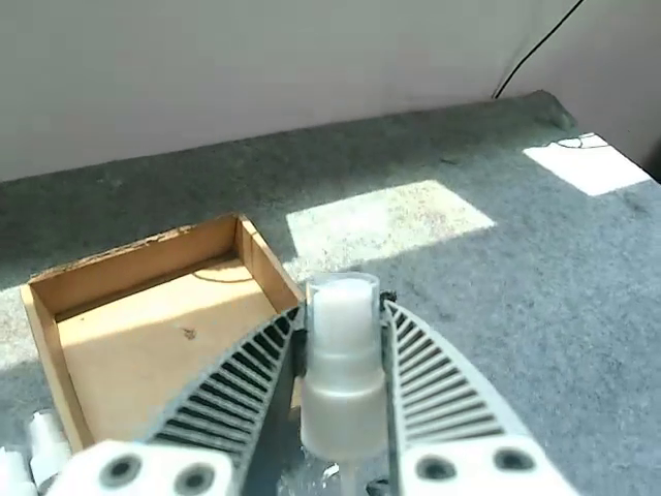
> Give me the depth of point x=345, y=331. (Unit: m) Digits only.
0.117
> distance from camera to the cardboard box at x=62, y=311 in m? Digits only.
0.323
> Report the depth value at point x=598, y=35. (Unit: m) Digits only.
0.653
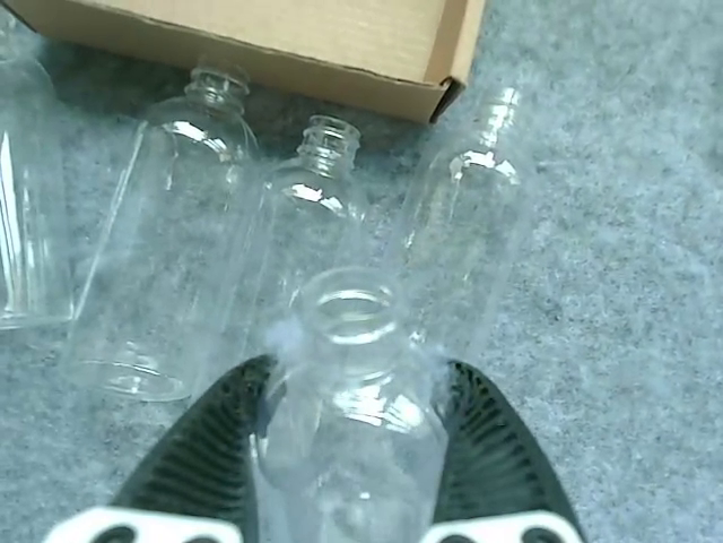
> Give me the depth of point x=199, y=309. (Unit: m) Digits only.
0.188
> distance from camera to point x=202, y=352 in m? Digits only.
0.188
> Report the depth value at point x=307, y=215. (Unit: m) Digits only.
0.191
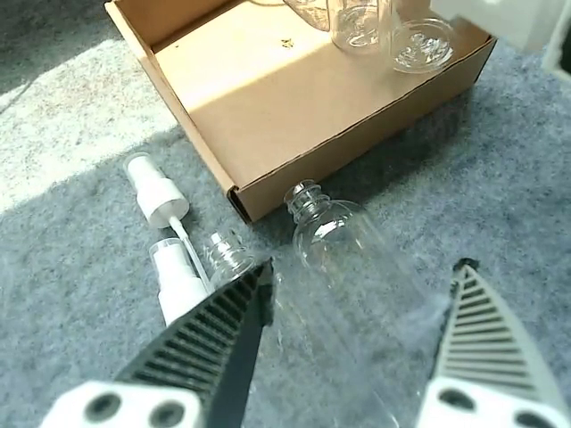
> Give me the depth of the uncapped bottle at x=330, y=226. (Unit: m) Digits only.
0.207
> distance from camera to point x=418, y=129 in m? Digits only.
0.220
> Report the depth value at point x=225, y=39. (Unit: m) Digits only.
0.262
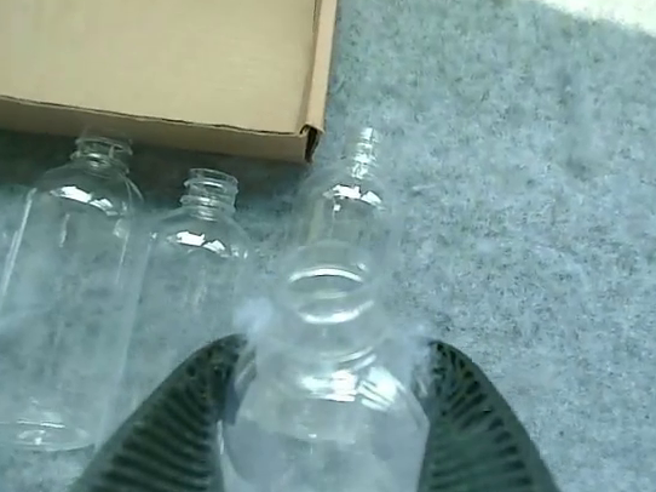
> Give me the depth of the cardboard box at x=144, y=40. (Unit: m) Digits only.
0.228
> distance from camera to point x=536, y=430 in m? Digits only.
0.214
> Report the depth value at point x=34, y=190. (Unit: m) Digits only.
0.217
